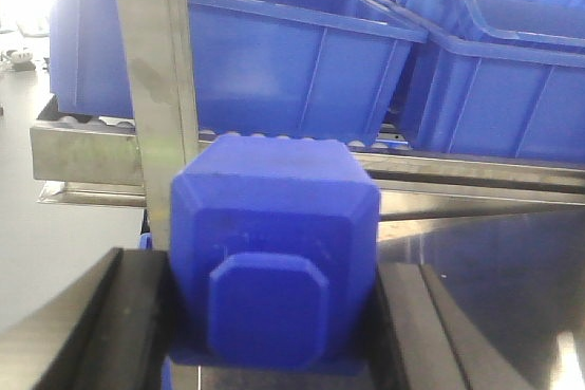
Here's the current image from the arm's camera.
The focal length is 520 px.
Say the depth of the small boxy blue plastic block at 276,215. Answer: 92 millimetres
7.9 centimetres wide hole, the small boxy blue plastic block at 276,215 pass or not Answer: Yes
